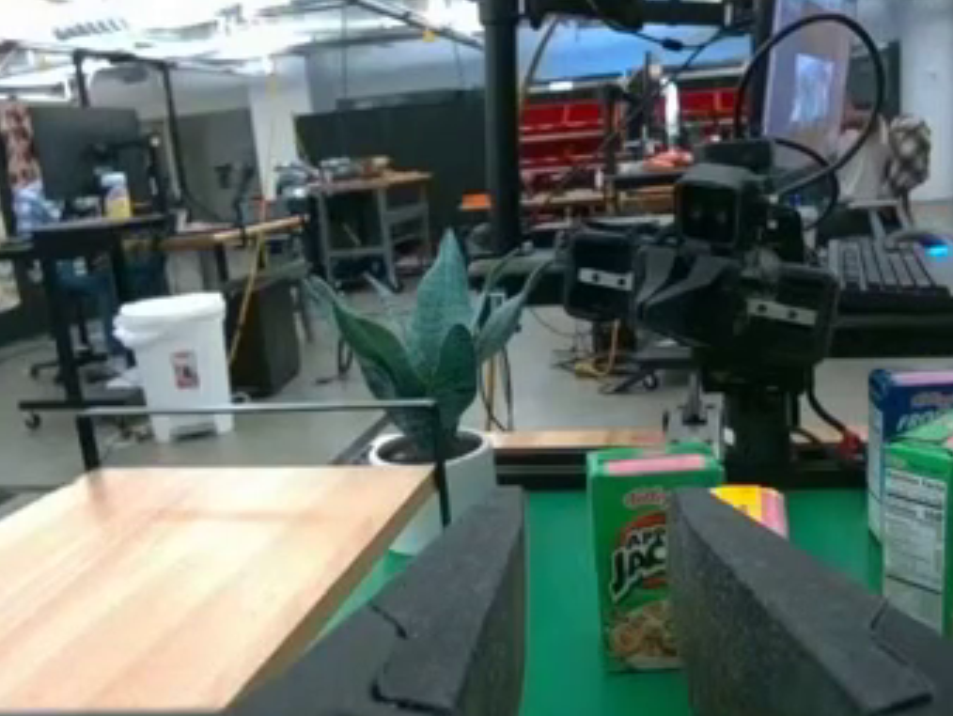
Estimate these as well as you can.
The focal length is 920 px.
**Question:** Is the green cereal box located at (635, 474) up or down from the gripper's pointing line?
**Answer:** down

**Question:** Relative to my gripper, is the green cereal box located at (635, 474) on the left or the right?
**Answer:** right

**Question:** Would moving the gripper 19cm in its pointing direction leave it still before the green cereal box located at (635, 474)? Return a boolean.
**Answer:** true

